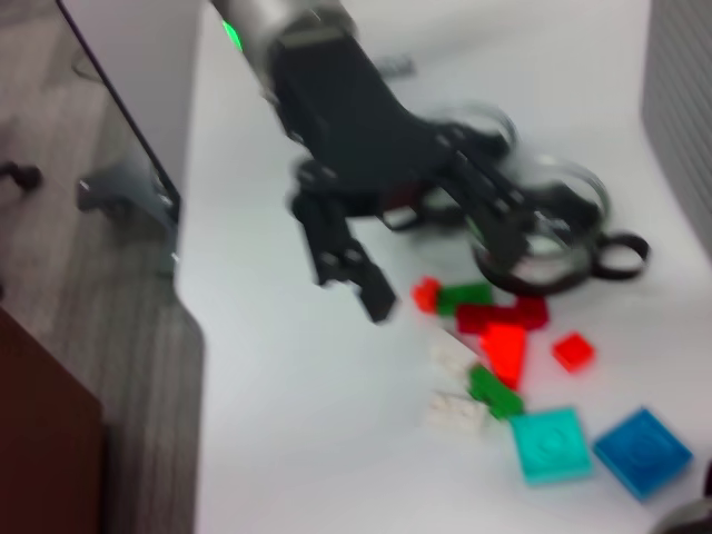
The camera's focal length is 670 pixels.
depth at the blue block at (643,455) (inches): 12.4
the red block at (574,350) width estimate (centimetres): 1.8
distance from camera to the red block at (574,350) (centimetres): 35.3
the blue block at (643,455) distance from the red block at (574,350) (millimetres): 61
